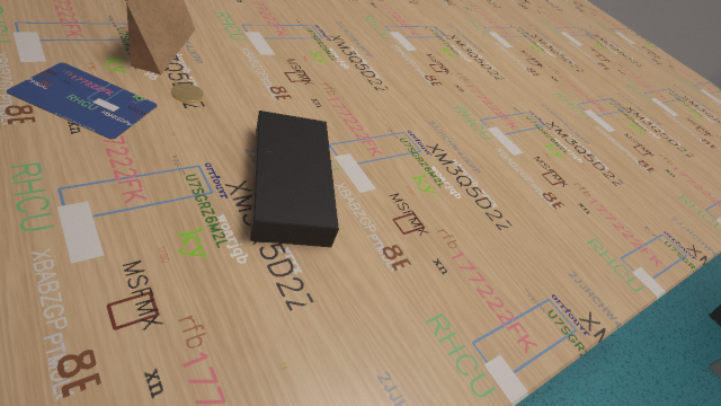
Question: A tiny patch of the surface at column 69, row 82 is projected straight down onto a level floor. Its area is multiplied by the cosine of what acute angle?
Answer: 0°

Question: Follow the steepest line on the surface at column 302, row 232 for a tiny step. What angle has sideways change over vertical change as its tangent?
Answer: 0°

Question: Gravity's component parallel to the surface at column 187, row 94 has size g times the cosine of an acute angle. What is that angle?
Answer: 90°

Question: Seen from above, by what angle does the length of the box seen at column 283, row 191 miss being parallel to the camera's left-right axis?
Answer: 83°

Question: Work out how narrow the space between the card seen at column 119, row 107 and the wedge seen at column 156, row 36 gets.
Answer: 1.2 in

